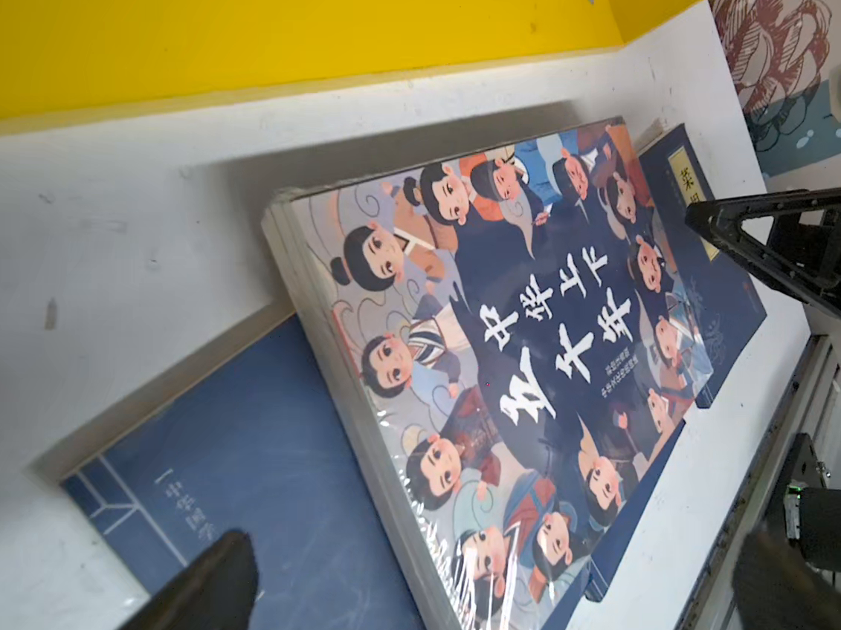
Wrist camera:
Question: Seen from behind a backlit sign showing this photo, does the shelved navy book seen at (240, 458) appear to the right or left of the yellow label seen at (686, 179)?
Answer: right

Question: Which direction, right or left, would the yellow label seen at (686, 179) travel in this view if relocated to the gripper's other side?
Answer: left

